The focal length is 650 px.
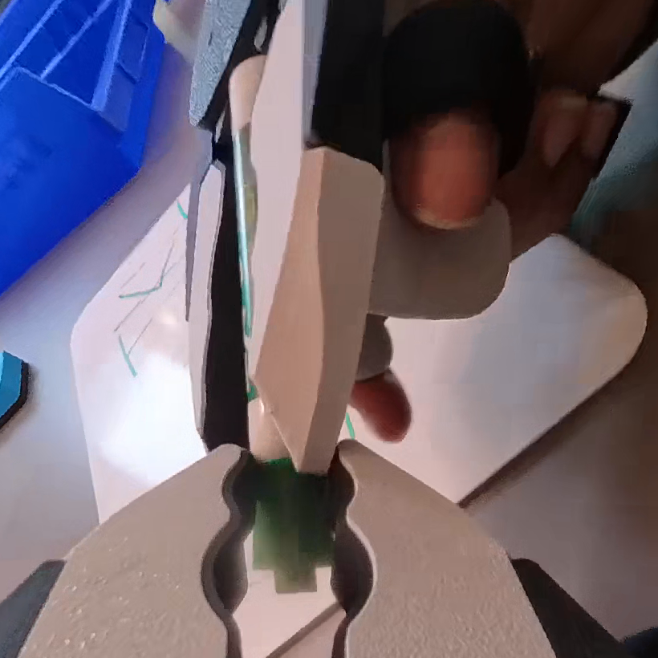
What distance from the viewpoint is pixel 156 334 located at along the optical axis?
37.7cm

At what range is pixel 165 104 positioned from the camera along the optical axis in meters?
0.575

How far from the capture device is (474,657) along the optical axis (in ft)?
0.238

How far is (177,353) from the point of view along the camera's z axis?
1.145 feet

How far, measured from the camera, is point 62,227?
22.53 inches

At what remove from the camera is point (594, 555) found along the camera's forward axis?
16.3cm

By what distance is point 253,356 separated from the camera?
0.125 metres
